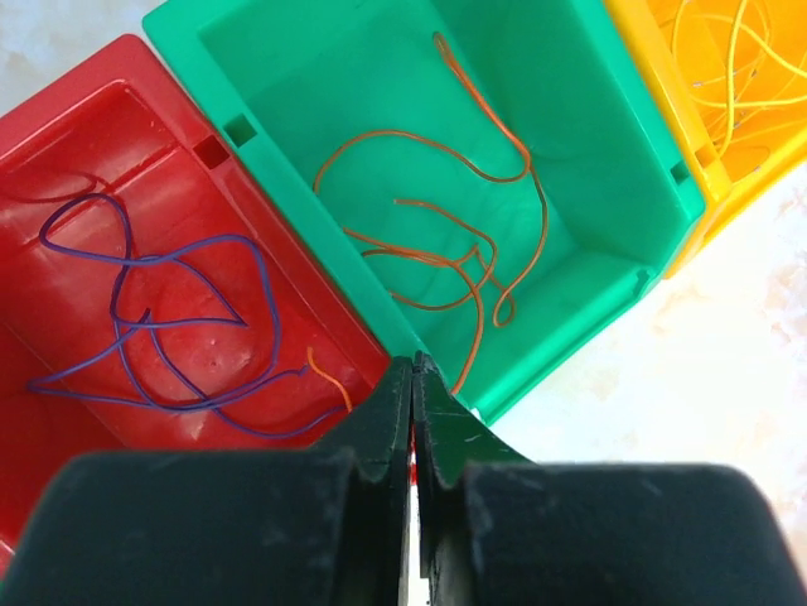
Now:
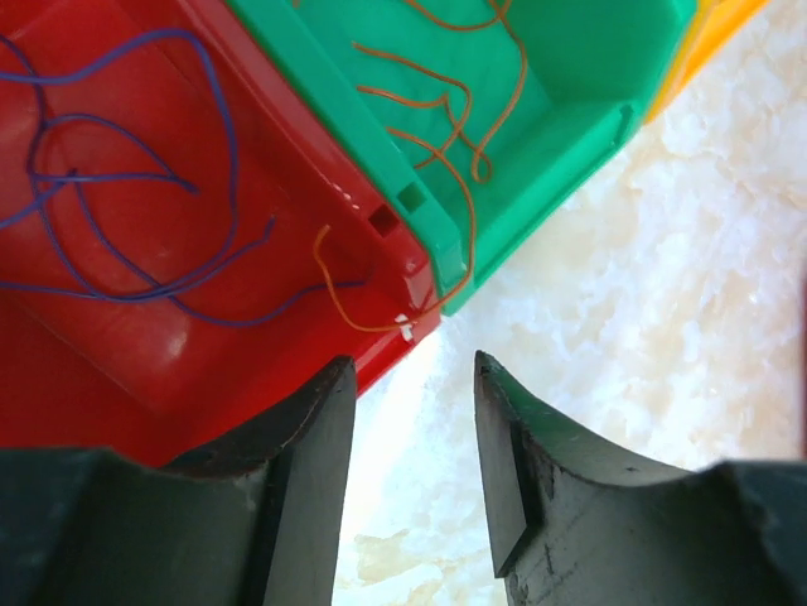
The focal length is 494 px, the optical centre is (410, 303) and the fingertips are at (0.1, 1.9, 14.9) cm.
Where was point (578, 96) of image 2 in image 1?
[601, 247]
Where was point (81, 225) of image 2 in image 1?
[147, 345]
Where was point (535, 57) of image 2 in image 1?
[562, 210]
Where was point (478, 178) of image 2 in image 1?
[496, 322]
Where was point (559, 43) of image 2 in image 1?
[585, 207]
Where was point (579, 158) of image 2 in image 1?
[595, 312]
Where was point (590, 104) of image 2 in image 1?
[611, 258]
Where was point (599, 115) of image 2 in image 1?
[617, 276]
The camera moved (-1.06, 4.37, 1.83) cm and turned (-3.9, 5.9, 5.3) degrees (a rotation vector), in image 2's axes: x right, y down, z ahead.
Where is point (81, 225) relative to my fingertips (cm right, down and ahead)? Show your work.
Match in image 1: (147, 345)
Lens distortion: small
Without the rotation = (147, 345) rotated by (3.9, -5.9, -5.3) degrees = (83, 341)
Parallax in y = 341 - 225 = 116 px
Pixels from centre = 341 - 303 = 38 px
Depth = (focal length × move down - pixels from centre × move ahead) / parallax = (494 × 4.37 - 38 × 1.83) / 116 = (2158.78 - 69.54) / 116 = 2089.24 / 116 = 18.0 cm
Right of the camera = (x - centre x) × depth / focal length = (81 - 410) × 18.0 / 494 = -12.0 cm
Down from the camera = (y - centre y) × depth / focal length = (225 - 303) × 18.0 / 494 = -2.8 cm
From the fingertips = (right, down, depth) - fingertips = (-12.0, -2.8, 18.0) - (0.1, 1.9, 14.9) = (-12.1, -4.7, 3.1) cm
Would closing now pinch that exact spot? no
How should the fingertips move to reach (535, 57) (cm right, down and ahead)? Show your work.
Match in image 1: (562, 210)
Lens distortion: small
Without the rotation = (562, 210) rotated by (3.9, -5.9, -5.3) degrees = (499, 166)
Parallax in y = 166 - 57 = 109 px
Pixels from centre = 166 - 303 = -137 px
Depth = (focal length × move down - pixels from centre × move ahead) / parallax = (494 × 4.37 - (-137) × 1.83) / 109 = (2158.78 - (-250.71)) / 109 = 2409.49 / 109 = 22.1 cm
Right of the camera = (x - centre x) × depth / focal length = (535 - 410) × 22.1 / 494 = 5.6 cm
Down from the camera = (y - centre y) × depth / focal length = (57 - 303) × 22.1 / 494 = -11.0 cm
From the fingertips = (right, down, depth) - fingertips = (5.6, -11.0, 22.1) - (0.1, 1.9, 14.9) = (5.5, -12.9, 7.2) cm
Would closing now pinch that exact spot? no
